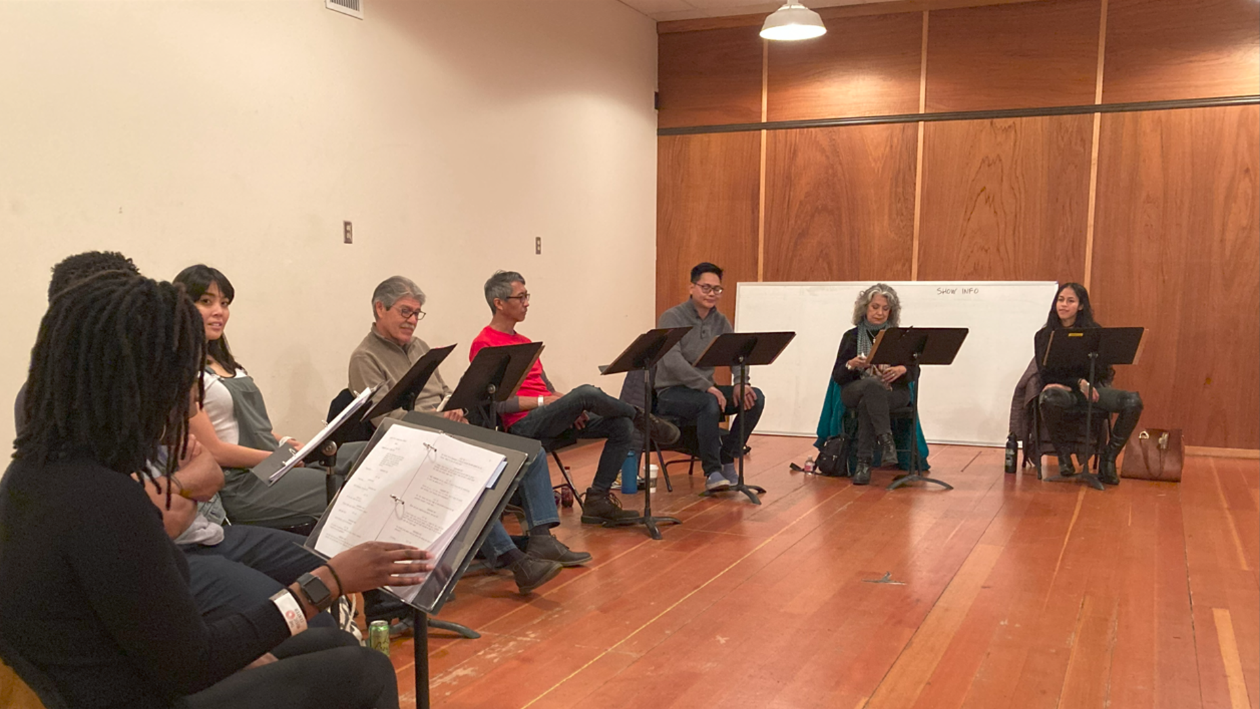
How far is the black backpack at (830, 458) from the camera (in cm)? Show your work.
Opposite edges: (832, 436), (832, 477)
Actual size ≈ 24.5 cm
Size in pixels = 477 - 436 = 41 px
Focal length ≈ 1030 px
Depth = focal length × actual size / size in pixels = 1030 × 24.5 / 41 = 615.5 cm
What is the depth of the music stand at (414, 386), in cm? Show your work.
Opposite edges: (362, 419), (456, 344)
Actual size ≈ 39.4 cm
Size in pixels = √((456 - 362)² + (419 - 344)²) = 120 px
Depth = focal length × actual size / size in pixels = 1030 × 39.4 / 120 = 338.2 cm
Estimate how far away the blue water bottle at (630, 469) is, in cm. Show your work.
Opposite edges: (630, 450), (630, 494)
Actual size ≈ 23.8 cm
Size in pixels = 494 - 450 = 44 px
Depth = focal length × actual size / size in pixels = 1030 × 23.8 / 44 = 557.1 cm
